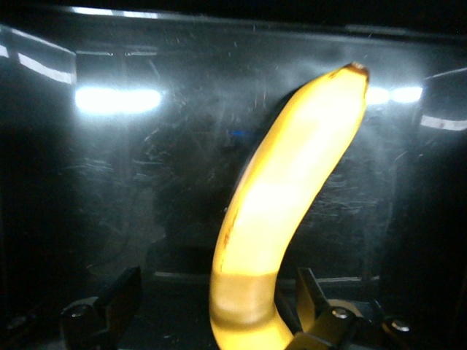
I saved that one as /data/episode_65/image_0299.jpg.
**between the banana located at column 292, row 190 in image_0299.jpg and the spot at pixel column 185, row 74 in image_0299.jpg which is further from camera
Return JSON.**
{"estimate": "spot at pixel column 185, row 74 in image_0299.jpg"}

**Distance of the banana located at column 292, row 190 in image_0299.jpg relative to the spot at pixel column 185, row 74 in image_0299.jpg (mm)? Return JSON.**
{"estimate_mm": 89}

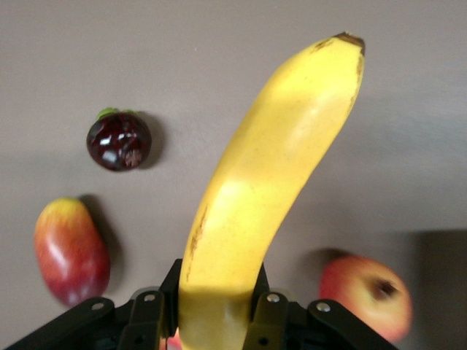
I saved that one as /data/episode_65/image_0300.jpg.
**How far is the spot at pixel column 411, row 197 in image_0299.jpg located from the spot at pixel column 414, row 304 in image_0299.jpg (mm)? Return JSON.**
{"estimate_mm": 72}

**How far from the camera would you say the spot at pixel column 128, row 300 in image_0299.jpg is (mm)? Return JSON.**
{"estimate_mm": 134}

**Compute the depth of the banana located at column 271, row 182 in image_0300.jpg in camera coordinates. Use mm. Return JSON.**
{"estimate_mm": 104}

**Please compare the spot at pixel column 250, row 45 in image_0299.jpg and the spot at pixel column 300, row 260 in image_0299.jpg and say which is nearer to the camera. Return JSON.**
{"estimate": "spot at pixel column 250, row 45 in image_0299.jpg"}

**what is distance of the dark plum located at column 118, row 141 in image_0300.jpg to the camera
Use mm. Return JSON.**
{"estimate_mm": 262}

